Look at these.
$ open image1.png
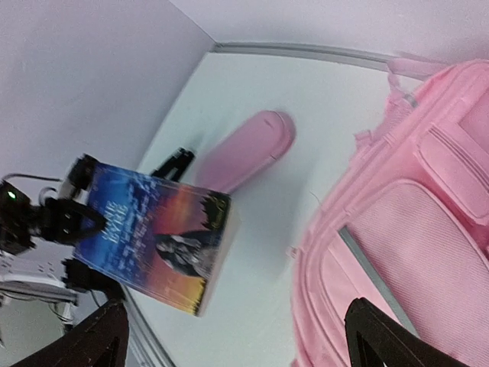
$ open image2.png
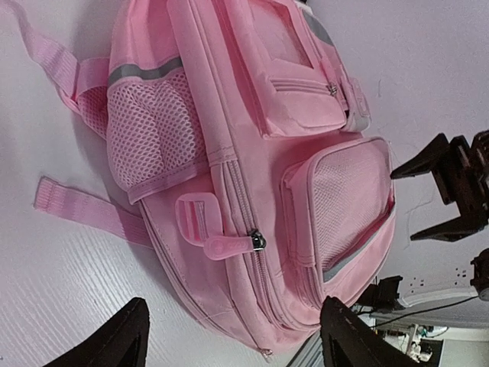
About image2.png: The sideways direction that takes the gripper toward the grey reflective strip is left.
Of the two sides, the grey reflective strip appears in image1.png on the right.
